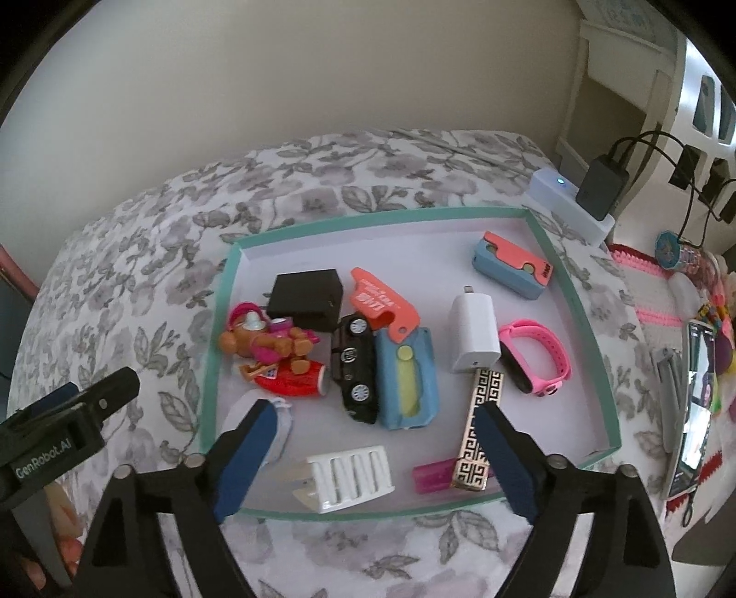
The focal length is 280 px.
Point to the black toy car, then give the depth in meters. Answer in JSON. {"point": [353, 368], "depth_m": 0.172}
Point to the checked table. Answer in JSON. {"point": null}
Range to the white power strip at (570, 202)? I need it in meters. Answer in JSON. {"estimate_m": 0.244}
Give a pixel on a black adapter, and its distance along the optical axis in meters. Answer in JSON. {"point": [305, 299], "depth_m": 0.202}
